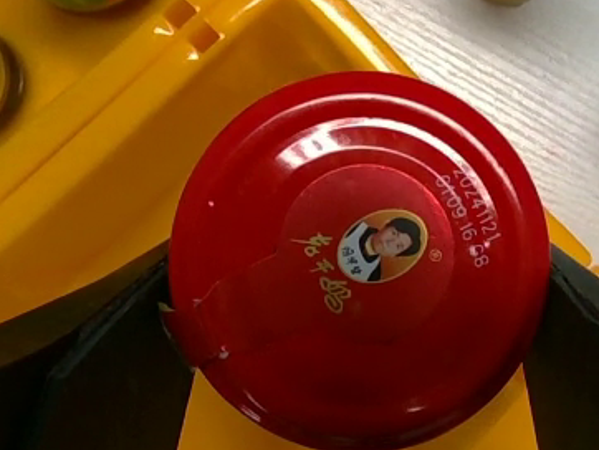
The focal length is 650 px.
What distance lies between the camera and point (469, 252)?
0.348 feet

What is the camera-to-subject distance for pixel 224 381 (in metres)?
0.112

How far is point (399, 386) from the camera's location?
0.350 feet

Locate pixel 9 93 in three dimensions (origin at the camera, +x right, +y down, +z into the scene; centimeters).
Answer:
(-10.4, -4.8, 24.7)

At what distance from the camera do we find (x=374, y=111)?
109mm

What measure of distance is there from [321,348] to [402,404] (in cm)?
1.6

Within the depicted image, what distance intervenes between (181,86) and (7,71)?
0.100 m

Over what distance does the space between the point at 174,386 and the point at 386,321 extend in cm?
4.5

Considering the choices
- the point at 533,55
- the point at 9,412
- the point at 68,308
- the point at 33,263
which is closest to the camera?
the point at 9,412

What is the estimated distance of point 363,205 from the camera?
10.7 centimetres

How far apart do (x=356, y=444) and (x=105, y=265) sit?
6.62 inches

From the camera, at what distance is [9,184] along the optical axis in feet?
0.595

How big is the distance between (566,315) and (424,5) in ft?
0.565

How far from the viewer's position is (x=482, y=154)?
0.108 m

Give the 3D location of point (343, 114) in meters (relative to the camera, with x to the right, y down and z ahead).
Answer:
(0.008, -0.019, 0.110)

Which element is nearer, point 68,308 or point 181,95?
point 68,308

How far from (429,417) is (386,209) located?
3.5 centimetres

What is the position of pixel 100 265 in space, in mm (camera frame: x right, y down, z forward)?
(-73, 14, 255)

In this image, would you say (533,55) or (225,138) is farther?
(533,55)

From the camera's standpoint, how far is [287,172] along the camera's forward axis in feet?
0.359

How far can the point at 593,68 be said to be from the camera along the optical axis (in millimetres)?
235

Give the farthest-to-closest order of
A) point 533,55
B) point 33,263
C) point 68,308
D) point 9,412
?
point 533,55
point 33,263
point 68,308
point 9,412
